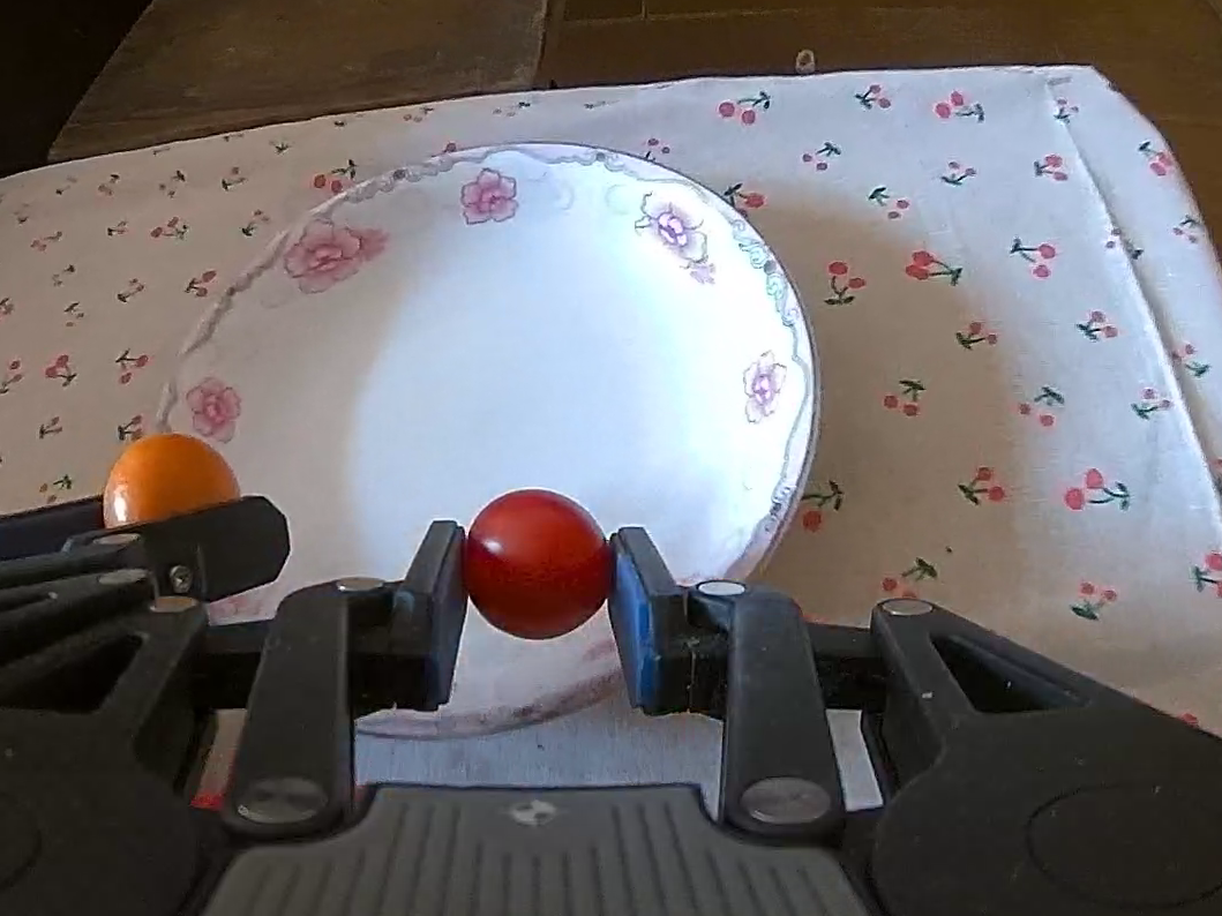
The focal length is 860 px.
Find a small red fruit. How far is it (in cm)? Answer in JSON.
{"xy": [535, 561], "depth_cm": 13.4}
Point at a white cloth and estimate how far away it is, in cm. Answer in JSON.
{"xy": [986, 283], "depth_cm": 24.2}
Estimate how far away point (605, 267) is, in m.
0.267
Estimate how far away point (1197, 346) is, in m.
0.207
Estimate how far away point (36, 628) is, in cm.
9.1
